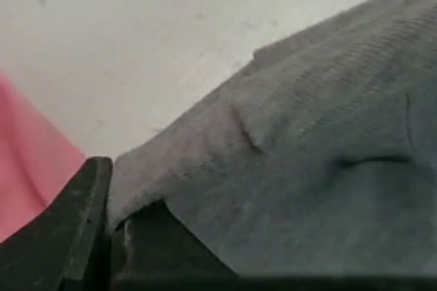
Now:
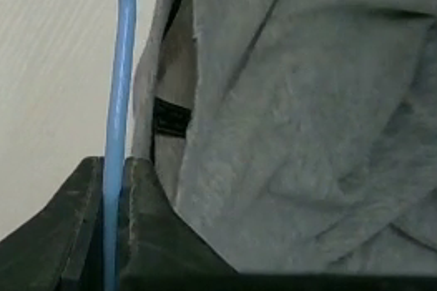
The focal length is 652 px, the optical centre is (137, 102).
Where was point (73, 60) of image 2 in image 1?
out of view
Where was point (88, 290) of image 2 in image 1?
on the gripper
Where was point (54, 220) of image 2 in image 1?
on the gripper
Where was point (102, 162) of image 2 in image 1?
on the gripper
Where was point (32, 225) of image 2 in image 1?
on the gripper
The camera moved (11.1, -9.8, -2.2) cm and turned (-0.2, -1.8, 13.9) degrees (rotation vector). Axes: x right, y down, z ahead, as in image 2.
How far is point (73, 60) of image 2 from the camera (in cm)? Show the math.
In image 1: out of view, so can't triangulate
Depth by eye ≈ 36.5 cm
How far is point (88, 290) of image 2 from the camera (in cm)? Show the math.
In image 1: it moves with the camera, so can't triangulate
Depth by eye ≈ 8.5 cm
